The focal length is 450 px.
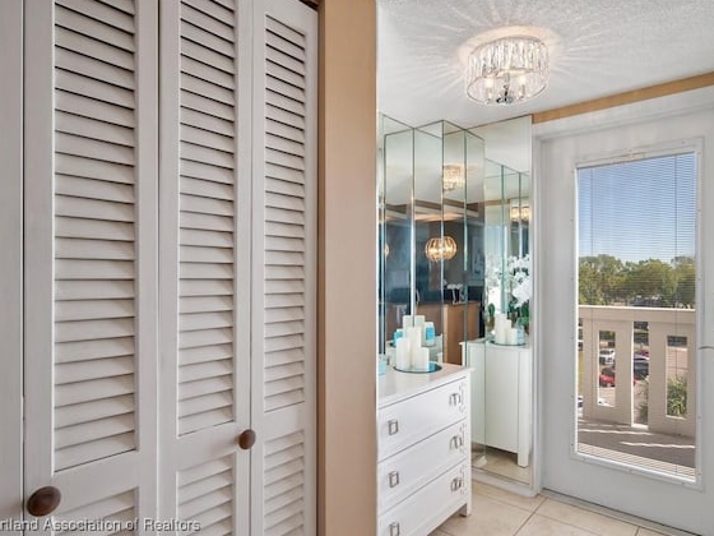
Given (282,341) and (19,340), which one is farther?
(282,341)

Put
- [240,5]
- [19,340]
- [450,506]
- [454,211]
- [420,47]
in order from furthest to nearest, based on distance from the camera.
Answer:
[454,211]
[450,506]
[420,47]
[240,5]
[19,340]

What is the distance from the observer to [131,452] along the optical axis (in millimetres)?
1057

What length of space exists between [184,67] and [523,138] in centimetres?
206

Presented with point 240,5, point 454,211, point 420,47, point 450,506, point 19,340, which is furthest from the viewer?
point 454,211

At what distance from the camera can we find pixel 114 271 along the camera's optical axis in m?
1.03

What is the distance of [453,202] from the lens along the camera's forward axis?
2.71m

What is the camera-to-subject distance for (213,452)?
120 centimetres

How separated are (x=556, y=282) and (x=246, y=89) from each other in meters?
2.04

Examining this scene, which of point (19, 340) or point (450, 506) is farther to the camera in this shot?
point (450, 506)

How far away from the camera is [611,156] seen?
2.38 meters

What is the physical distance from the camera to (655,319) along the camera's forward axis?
2.25m

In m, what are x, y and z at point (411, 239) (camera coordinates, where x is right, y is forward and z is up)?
(0.30, 2.47, 0.16)

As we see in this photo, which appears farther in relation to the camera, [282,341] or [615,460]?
[615,460]

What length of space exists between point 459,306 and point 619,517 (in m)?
1.37

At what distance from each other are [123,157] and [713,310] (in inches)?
98.1

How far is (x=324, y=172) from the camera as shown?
1448 mm

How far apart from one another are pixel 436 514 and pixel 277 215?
5.42 ft

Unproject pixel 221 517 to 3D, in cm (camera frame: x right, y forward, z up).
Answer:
(-36, 122, -66)

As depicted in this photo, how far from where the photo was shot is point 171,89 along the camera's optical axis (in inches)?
43.8

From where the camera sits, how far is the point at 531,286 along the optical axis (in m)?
2.59

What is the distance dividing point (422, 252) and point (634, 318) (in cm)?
116

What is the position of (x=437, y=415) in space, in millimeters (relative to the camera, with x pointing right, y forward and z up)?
(387, 2142, -700)
